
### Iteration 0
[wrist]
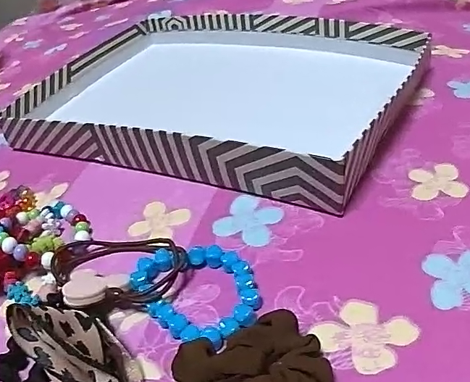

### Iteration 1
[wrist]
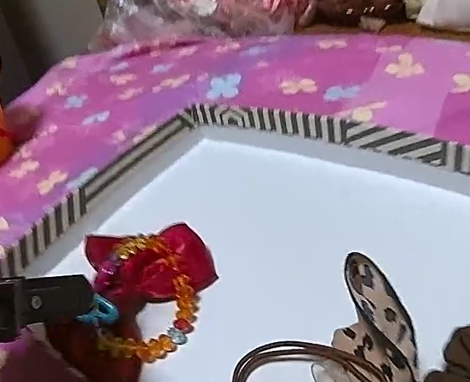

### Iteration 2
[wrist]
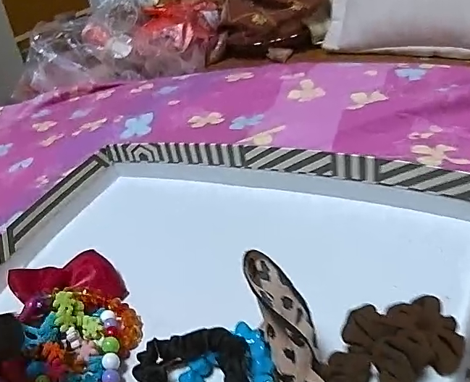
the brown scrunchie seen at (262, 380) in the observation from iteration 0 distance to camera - 14.5 cm.
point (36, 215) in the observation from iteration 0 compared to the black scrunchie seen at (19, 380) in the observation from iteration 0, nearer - The black scrunchie seen at (19, 380) in the observation from iteration 0.
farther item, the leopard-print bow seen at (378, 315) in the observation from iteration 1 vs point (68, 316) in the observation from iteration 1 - Point (68, 316) in the observation from iteration 1.
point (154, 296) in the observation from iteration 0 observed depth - 20.4 cm.
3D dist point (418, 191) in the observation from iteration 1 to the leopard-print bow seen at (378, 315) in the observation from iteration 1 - 14.8 cm.
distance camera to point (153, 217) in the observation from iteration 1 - 32.3 cm.
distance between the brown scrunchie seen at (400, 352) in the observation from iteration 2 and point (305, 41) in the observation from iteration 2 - 77.3 cm.
